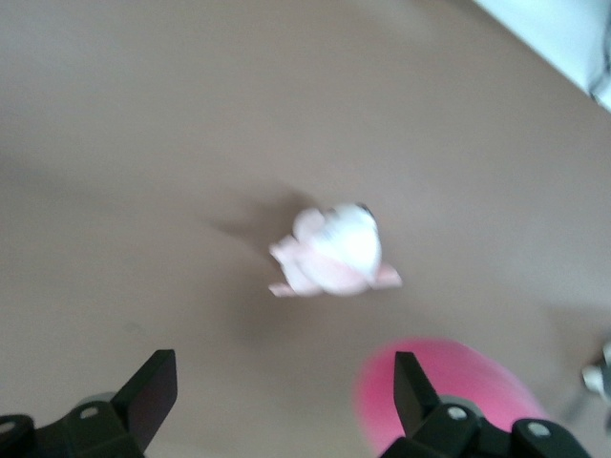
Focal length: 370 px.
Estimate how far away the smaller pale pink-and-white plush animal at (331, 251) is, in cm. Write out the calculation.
Physical size ≈ 12.9 cm
Edges: (276, 259), (380, 245)
Apparent size = √((380 − 276)² + (259 − 245)²) = 105 px
Depth = focal length × physical size / apparent size = 370 × 12.9 / 105 = 45.5 cm
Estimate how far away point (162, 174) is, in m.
0.508
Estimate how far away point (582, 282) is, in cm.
74.2
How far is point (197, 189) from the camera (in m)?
0.523
